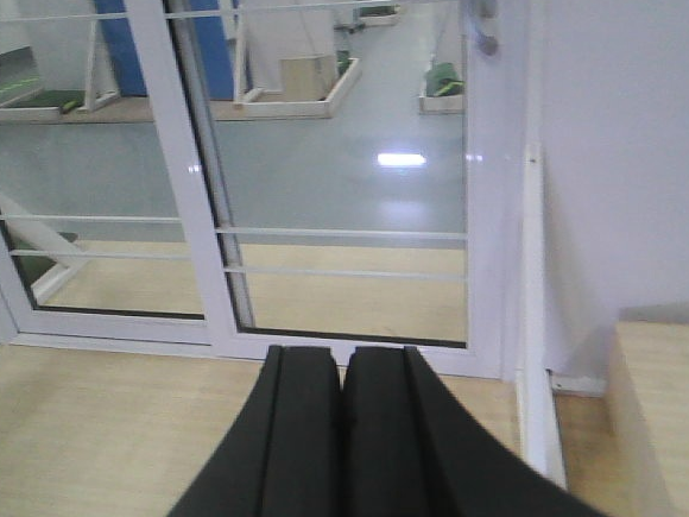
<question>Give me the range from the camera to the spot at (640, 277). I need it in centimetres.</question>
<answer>approx. 116.3 centimetres</answer>
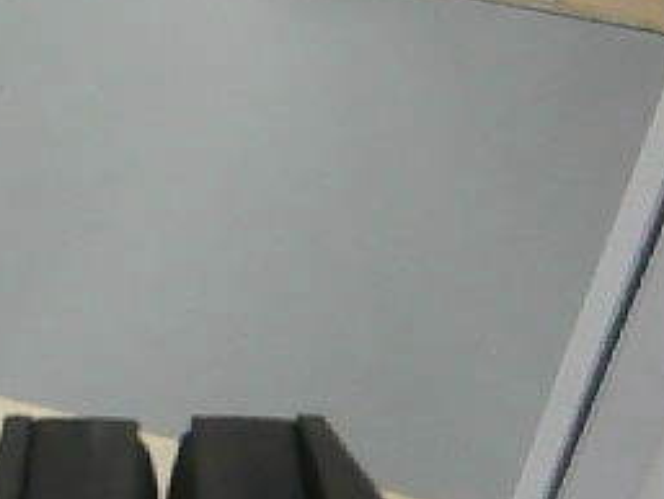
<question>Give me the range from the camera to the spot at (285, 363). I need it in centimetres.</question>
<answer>approx. 162.5 centimetres</answer>
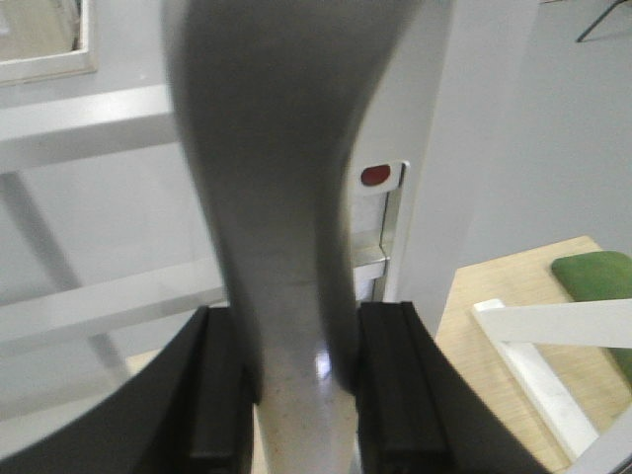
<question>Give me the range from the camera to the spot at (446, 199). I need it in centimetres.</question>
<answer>approx. 24.8 centimetres</answer>
